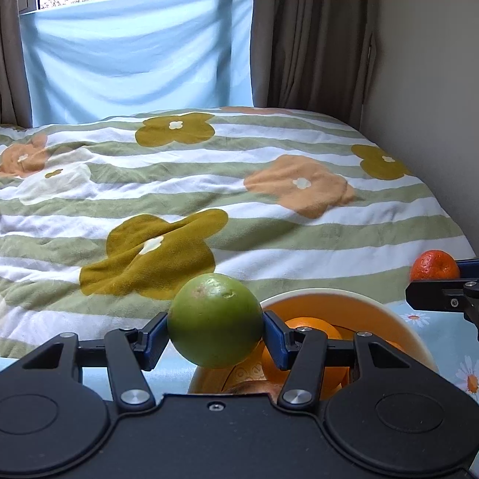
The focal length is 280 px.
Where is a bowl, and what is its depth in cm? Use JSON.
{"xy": [350, 297], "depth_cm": 20.4}
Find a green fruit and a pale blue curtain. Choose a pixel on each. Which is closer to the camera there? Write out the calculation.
Green fruit: pixel (215, 320), depth ≈ 12.3 cm
Pale blue curtain: pixel (136, 55), depth ≈ 99.3 cm
Depths: 12.3 < 99.3
Answer: green fruit
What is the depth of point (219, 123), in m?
0.86
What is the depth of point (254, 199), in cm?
62.1
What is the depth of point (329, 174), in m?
0.69
